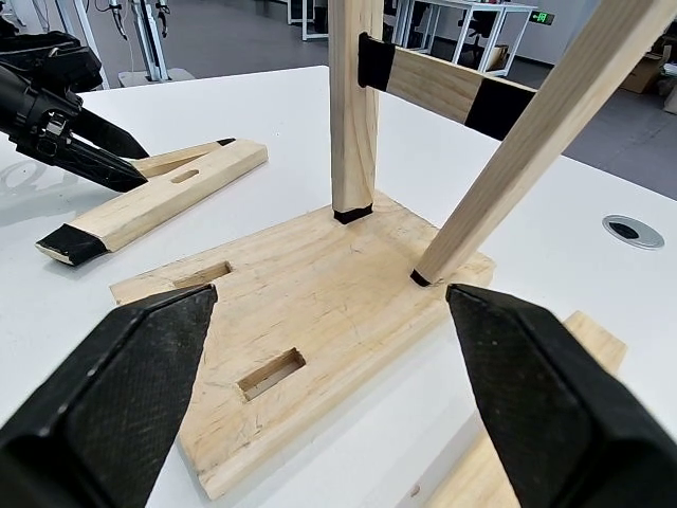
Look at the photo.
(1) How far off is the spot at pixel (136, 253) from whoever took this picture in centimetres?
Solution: approximately 26.4 centimeters
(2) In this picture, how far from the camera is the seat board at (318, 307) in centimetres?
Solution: approximately 20.0 centimeters
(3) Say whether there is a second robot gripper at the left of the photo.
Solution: Yes, a black gripper is visible at the left.
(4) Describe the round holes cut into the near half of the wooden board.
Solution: The holes cut into the near half of the board are rectangular slots, not round.
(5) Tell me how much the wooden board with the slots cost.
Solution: Can't tell from the photo.
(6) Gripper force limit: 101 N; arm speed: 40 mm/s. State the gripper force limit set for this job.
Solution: The gripper force limit is 101 N.
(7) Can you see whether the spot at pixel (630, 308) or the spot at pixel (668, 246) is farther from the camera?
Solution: the spot at pixel (668, 246)
